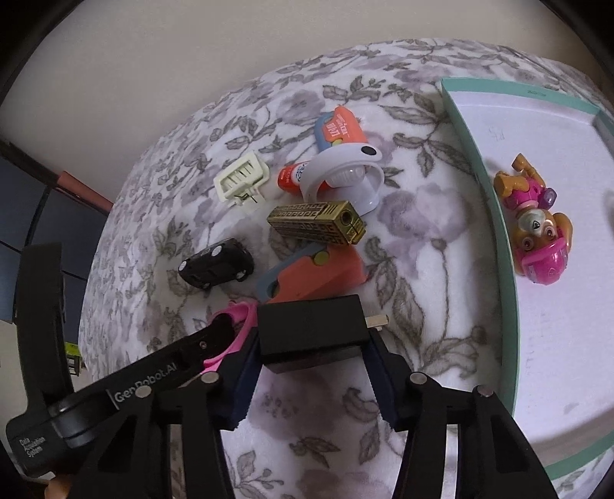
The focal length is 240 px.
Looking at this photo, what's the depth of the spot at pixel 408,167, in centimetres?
Roughly 15.3 centimetres from the viewpoint.
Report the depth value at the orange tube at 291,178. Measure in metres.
Roughly 0.170 metres from the viewpoint.
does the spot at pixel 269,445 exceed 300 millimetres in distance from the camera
nope
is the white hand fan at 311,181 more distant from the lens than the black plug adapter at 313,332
yep
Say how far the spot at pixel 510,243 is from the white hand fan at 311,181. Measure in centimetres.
roughly 12.2 centimetres
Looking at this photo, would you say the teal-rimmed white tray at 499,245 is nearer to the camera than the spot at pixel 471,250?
yep
